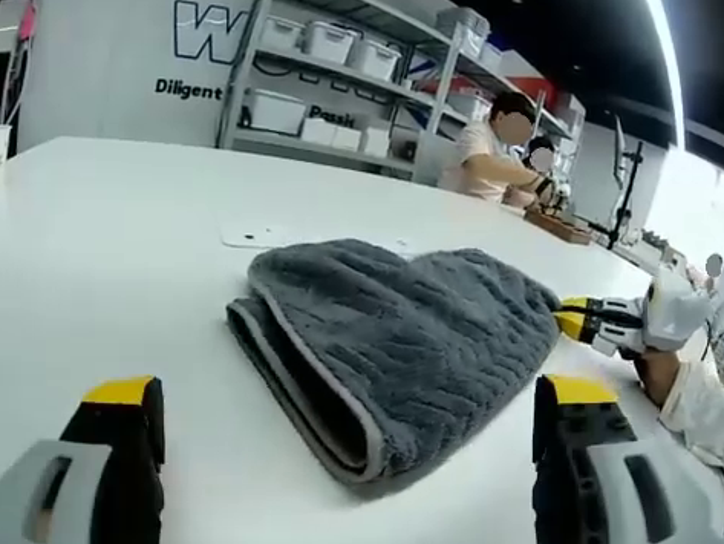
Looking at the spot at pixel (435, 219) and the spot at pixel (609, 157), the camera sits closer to the spot at pixel (435, 219).
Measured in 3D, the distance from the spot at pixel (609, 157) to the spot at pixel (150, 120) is 6.81 metres.
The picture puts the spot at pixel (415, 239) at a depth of 0.52 metres.
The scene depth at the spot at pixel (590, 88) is 3.40 metres.
